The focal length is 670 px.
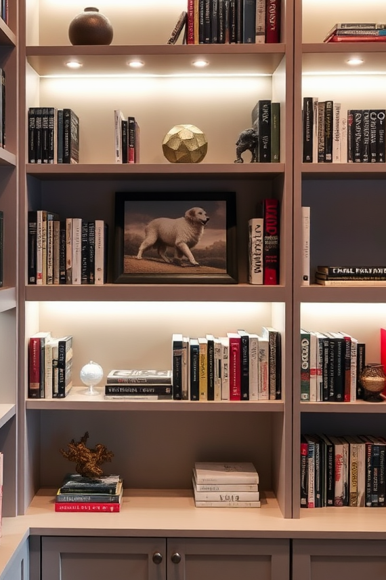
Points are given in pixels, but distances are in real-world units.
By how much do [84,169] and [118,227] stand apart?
1.00ft

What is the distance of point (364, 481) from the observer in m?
2.55

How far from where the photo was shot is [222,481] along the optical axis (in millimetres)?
2553

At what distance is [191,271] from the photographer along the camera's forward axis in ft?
8.48

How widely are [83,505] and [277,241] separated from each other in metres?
1.21

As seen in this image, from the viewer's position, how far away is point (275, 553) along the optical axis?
2.32m

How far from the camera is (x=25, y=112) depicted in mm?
2440

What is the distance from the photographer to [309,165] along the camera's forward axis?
2.41m

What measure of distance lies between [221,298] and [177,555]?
91 centimetres

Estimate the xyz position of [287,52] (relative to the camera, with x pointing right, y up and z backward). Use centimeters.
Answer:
(34, 85, -241)

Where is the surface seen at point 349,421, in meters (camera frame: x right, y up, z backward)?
(0.63, -0.53, -2.76)

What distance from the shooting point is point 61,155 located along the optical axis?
8.20ft

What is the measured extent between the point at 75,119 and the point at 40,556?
5.25 feet

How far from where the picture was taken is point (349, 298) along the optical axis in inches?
96.5

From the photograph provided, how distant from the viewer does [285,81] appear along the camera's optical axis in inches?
95.3

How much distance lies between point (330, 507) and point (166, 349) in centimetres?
88

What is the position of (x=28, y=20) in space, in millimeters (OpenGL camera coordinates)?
(-615, 1005, -2477)

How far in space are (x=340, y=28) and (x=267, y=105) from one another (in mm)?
377
